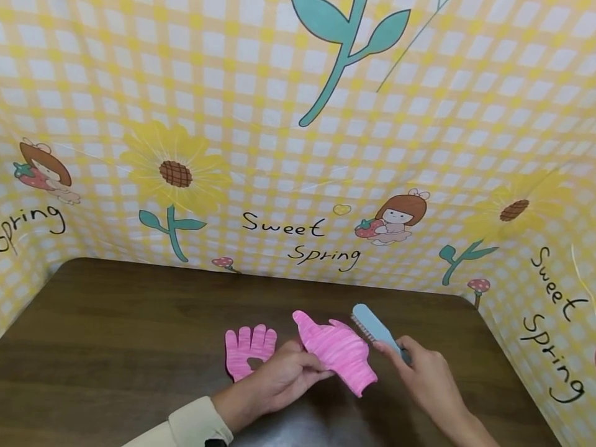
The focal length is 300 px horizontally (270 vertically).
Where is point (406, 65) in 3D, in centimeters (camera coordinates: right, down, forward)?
(13.1, -21.4, 38.1)

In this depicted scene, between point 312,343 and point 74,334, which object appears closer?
point 312,343

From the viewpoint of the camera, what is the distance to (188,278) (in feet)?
2.286

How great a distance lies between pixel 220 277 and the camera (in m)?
0.720

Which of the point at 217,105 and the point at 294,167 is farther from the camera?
the point at 294,167

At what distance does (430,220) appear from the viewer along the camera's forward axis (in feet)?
1.974

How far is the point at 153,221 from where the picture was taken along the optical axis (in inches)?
22.95

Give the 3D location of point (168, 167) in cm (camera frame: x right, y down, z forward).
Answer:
(-21.3, -10.2, 48.4)

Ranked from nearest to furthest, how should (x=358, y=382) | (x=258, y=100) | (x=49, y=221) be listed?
(x=258, y=100), (x=358, y=382), (x=49, y=221)

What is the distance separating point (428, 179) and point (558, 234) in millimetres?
302

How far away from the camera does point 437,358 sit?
44.0cm

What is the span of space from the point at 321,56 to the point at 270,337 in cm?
54.1

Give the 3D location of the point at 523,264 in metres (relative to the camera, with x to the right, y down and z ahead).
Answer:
(0.476, 0.097, 0.679)

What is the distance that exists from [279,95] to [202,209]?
0.269m

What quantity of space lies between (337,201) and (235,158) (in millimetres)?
192

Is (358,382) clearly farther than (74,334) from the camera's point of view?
No

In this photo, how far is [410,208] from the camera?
57.8 centimetres

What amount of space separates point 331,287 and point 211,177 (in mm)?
452

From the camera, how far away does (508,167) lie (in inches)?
20.56

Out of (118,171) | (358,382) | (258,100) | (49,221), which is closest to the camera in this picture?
(258,100)

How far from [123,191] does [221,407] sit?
0.412 meters

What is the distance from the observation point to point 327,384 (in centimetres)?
55.4

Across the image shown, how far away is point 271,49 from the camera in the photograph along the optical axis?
34.3cm
